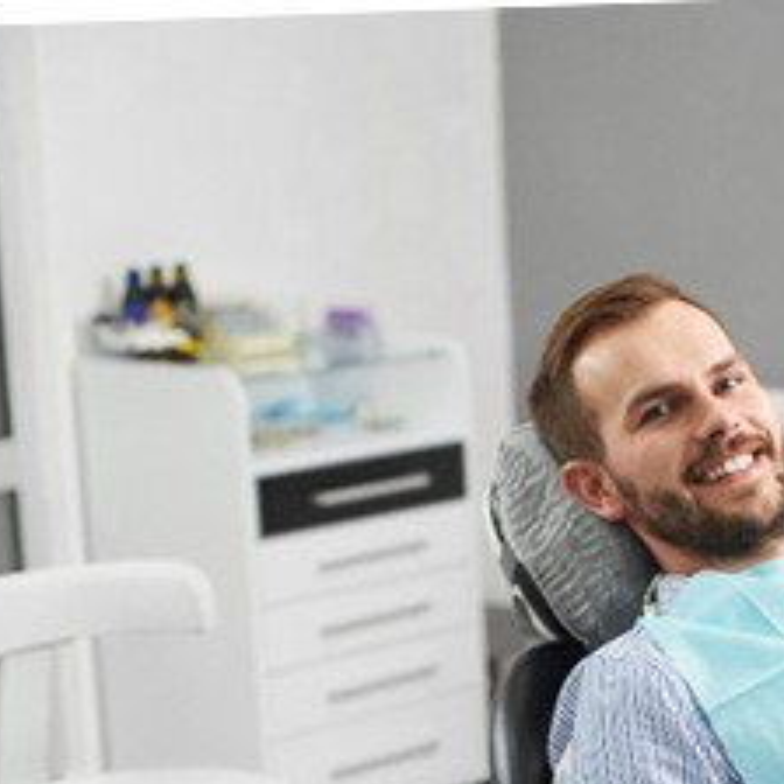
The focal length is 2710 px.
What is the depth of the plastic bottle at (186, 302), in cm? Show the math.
Opposite edges: (176, 262), (192, 332)
Real size ≈ 11.5 cm
Size in the image = √((192 - 176)² + (332 - 262)²) = 72 px
Distance = focal length · real size / size in the image = 2710 · 11.5 / 72 = 432.8 cm
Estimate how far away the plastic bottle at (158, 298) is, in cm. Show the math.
Opposite edges: (160, 265), (160, 324)
Real size ≈ 9.3 cm
Size in the image = 324 - 265 = 59 px
Distance = focal length · real size / size in the image = 2710 · 9.3 / 59 = 427.2 cm
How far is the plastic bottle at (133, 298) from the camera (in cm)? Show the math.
Opposite edges: (135, 268), (132, 322)
Real size ≈ 8.6 cm
Size in the image = √((135 - 132)² + (322 - 268)²) = 54 px
Distance = focal length · real size / size in the image = 2710 · 8.6 / 54 = 431.6 cm
